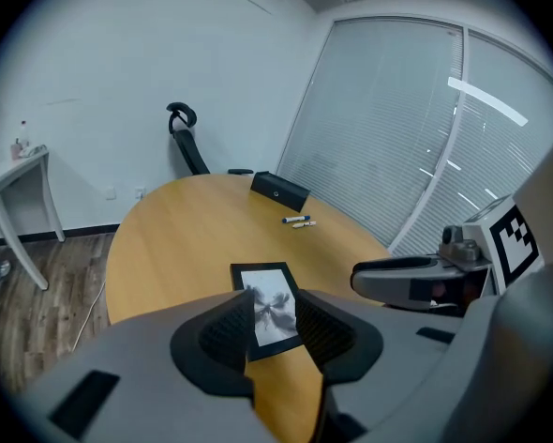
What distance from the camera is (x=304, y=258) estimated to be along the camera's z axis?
35.8 cm

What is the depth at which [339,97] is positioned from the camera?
0.86 meters

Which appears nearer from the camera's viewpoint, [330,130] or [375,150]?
[375,150]

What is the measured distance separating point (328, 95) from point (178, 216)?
1396 millimetres

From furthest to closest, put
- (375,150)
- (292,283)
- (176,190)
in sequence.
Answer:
(375,150) > (176,190) > (292,283)

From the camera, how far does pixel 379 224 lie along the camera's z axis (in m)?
0.82

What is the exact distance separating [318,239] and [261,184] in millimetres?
350

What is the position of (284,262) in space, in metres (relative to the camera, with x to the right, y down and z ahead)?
(0.017, 0.088, 0.296)

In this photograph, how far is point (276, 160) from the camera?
1.40m

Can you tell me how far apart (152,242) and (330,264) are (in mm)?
437

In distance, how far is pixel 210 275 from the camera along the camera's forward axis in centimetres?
22.8

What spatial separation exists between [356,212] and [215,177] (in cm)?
92.4

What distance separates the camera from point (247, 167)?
1.51 m

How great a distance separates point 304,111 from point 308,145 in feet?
1.22

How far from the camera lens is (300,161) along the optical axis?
48.45 inches

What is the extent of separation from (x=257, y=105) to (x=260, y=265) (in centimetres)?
150.7

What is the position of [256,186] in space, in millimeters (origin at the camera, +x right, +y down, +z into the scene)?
(-94, -164, 644)

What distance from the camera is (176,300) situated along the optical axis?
0.554 feet

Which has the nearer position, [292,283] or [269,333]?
[269,333]

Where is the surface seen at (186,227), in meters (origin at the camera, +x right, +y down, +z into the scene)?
(-0.213, 0.014, 0.306)

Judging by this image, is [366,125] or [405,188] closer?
[405,188]

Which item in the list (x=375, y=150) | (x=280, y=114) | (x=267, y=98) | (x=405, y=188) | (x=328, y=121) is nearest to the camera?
(x=405, y=188)

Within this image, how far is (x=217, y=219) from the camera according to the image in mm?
378
